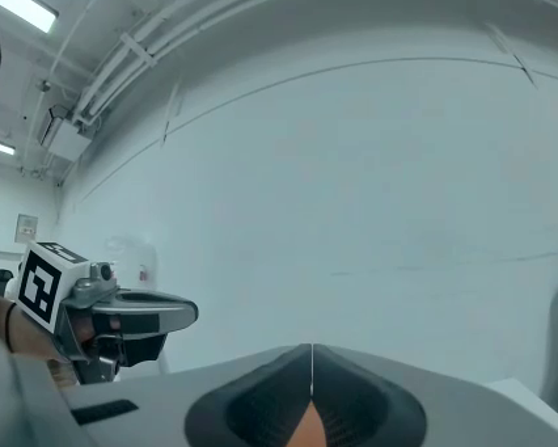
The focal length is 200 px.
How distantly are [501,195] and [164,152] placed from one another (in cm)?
193.4

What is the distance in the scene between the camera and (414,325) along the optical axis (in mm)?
528

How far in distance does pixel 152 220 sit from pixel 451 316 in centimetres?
165.9

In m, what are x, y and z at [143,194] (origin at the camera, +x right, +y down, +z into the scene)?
(-1.003, -0.225, 1.381)

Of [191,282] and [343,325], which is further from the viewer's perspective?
[191,282]

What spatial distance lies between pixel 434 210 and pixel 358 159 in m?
0.362

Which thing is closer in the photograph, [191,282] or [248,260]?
[248,260]

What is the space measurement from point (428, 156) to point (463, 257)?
415mm

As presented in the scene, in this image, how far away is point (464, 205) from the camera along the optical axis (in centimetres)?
53.6

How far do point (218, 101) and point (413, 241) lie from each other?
1.404m

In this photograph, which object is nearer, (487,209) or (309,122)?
(487,209)

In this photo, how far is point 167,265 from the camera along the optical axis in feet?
3.623

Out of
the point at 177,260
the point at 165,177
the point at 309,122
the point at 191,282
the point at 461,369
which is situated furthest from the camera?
the point at 165,177

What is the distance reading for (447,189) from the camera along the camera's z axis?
1.891ft

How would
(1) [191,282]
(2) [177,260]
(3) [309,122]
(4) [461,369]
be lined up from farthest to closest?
(2) [177,260]
(1) [191,282]
(3) [309,122]
(4) [461,369]

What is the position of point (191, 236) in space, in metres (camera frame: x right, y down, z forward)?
(-0.467, 0.064, 1.049)

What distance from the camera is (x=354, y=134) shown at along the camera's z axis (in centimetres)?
78.5

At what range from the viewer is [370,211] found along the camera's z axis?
68.9 centimetres

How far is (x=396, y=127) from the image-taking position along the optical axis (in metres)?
0.713

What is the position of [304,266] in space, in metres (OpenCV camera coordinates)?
(0.097, 0.168, 0.752)

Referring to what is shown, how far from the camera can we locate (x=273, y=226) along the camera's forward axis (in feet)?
2.787

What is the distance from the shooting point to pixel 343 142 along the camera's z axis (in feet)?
2.619

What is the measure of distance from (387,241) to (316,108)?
717 mm
